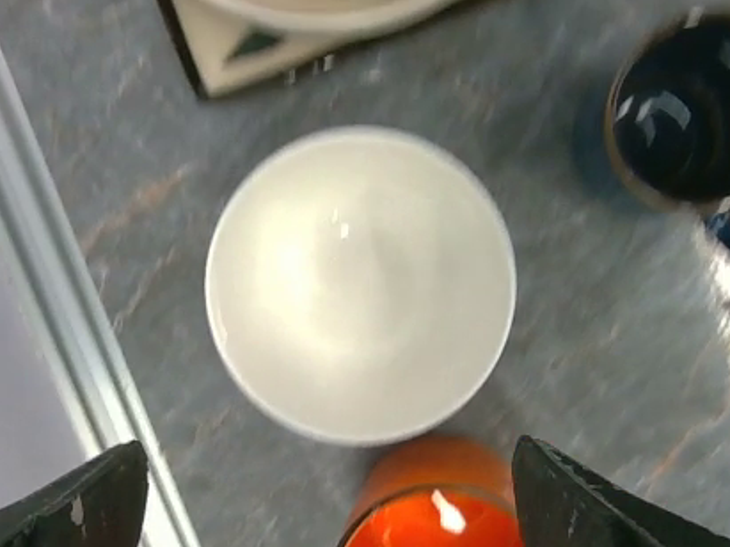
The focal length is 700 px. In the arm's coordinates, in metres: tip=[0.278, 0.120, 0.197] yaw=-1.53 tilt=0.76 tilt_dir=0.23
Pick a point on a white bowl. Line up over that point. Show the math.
White bowl: pixel (359, 276)
Going straight down, the gripper lands at: (393, 370)
Gap right in the picture ≈ -0.017 m
Gap up in the picture ≈ 0.038 m
Picture right, in the arm's axes = (cos(yaw), sin(yaw)) = (cos(-1.53), sin(-1.53)) = (0.041, -0.999)
Picture up, in the arm's axes = (-sin(yaw), cos(yaw)) = (0.999, 0.041)
Move = gap right * picture right + gap up * picture up = -0.017 * (0.041, -0.999) + 0.038 * (0.999, 0.041) = (0.037, 0.019) m
Goal = tip + move = (0.278, 0.120) + (0.037, 0.019) = (0.315, 0.139) m
Distance to move = sqrt(0.037^2 + 0.019^2) = 0.042 m
Lined up to begin with (within 0.02 m)? 0.042 >= 0.02, so no
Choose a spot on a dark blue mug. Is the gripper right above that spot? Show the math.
Dark blue mug: pixel (707, 107)
Going straight down, the gripper lands at: (393, 370)
Gap right in the picture ≈ 0.122 m
Gap up in the picture ≈ 0.104 m
Picture right, in the arm's axes = (cos(yaw), sin(yaw)) = (cos(-1.53), sin(-1.53)) = (0.041, -0.999)
Picture up, in the arm's axes = (-sin(yaw), cos(yaw)) = (0.999, 0.041)
Move = gap right * picture right + gap up * picture up = 0.122 * (0.041, -0.999) + 0.104 * (0.999, 0.041) = (0.109, -0.118) m
Goal = tip + move = (0.278, 0.120) + (0.109, -0.118) = (0.387, 0.002) m
Distance to move = sqrt(0.109^2 + (-0.118)^2) = 0.161 m
Lined up (within 0.02 m)? 0.161 >= 0.02, so no
